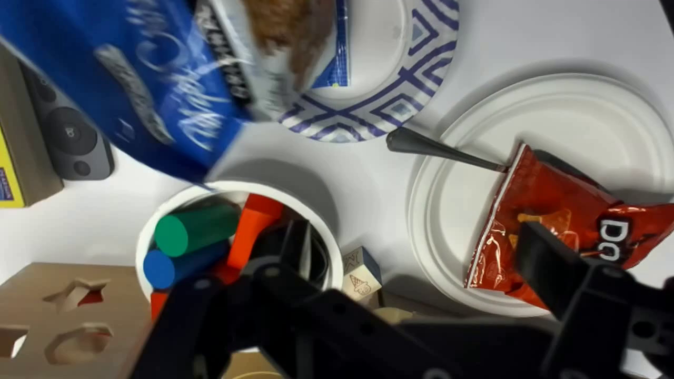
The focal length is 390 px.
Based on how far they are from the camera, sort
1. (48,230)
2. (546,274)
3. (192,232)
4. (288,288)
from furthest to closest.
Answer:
(48,230)
(192,232)
(546,274)
(288,288)

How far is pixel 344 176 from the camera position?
0.328m

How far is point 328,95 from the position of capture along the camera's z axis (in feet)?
0.978

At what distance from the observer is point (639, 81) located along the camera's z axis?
0.300 metres

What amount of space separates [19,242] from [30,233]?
1.6cm

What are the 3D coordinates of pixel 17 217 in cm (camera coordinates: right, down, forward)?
(-28.5, 2.3, 34.1)

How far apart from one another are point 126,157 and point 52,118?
57mm

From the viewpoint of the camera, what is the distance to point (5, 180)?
273 mm

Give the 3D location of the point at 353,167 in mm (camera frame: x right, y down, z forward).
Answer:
(11, -20, 325)

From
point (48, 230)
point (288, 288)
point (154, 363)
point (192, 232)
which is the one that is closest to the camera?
point (154, 363)

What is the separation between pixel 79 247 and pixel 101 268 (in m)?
0.027

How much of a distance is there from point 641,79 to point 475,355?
0.320m

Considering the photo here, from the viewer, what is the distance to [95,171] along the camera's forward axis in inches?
12.44

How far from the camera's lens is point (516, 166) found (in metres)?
0.315

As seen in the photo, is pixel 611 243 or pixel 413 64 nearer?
pixel 413 64

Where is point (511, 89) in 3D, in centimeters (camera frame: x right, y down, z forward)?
(13.0, -7.7, 29.4)

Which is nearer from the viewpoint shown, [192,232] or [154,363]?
[154,363]

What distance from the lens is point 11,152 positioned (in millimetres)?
269

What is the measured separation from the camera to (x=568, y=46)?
29.0 cm

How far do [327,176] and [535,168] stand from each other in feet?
0.547

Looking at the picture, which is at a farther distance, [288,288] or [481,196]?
[481,196]

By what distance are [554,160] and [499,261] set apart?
0.099 meters

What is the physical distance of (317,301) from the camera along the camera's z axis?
0.093 m
